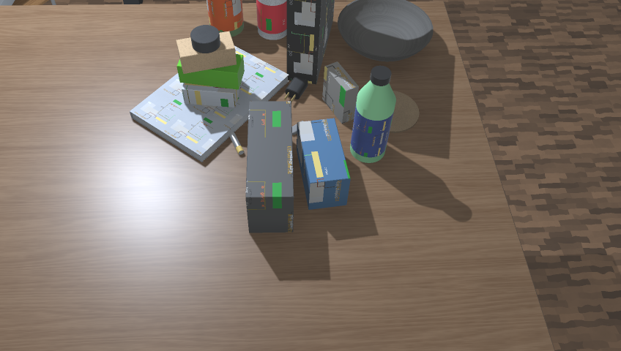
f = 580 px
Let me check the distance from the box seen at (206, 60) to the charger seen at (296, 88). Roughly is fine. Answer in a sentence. The actual distance between the box seen at (206, 60) and the charger seen at (296, 88) is close to 18 cm.
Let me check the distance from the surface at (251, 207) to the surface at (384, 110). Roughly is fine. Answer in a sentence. The actual distance between the surface at (251, 207) and the surface at (384, 110) is close to 25 cm.
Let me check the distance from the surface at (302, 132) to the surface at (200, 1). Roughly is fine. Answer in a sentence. The actual distance between the surface at (302, 132) and the surface at (200, 1) is close to 186 cm.
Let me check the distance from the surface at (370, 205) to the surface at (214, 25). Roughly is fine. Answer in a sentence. The actual distance between the surface at (370, 205) and the surface at (214, 25) is close to 49 cm.
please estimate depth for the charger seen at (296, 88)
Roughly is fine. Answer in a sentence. From the lens, the charger seen at (296, 88) is about 105 cm away.
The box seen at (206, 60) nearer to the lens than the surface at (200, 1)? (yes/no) yes
